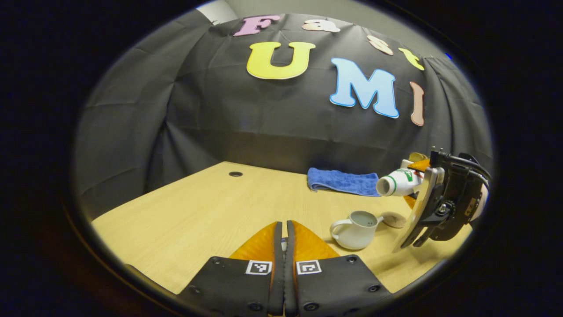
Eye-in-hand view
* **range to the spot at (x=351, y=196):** 18 inches
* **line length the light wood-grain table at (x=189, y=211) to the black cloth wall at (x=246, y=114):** 21 inches
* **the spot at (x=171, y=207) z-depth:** 10 inches
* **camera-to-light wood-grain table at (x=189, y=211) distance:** 10 inches
